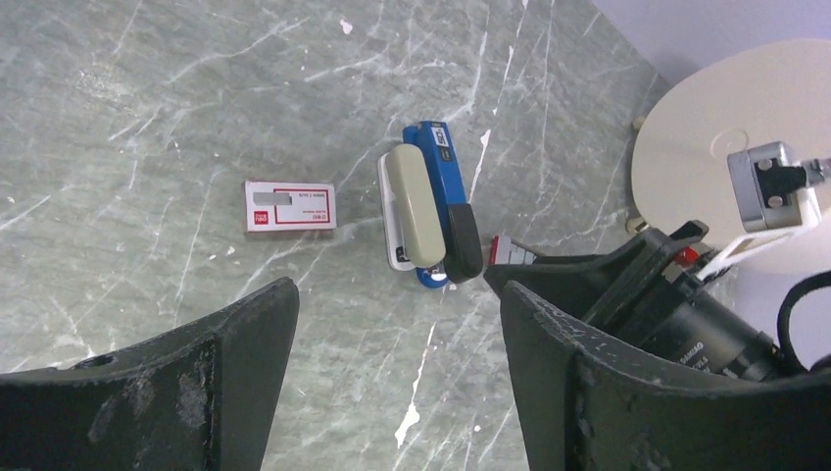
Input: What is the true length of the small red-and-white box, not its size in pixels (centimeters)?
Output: It's about 6.6 centimetres long.
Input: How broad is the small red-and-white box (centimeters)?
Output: Maybe 3.6 centimetres.
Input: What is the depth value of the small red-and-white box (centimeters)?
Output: I'd estimate 32.1 centimetres.
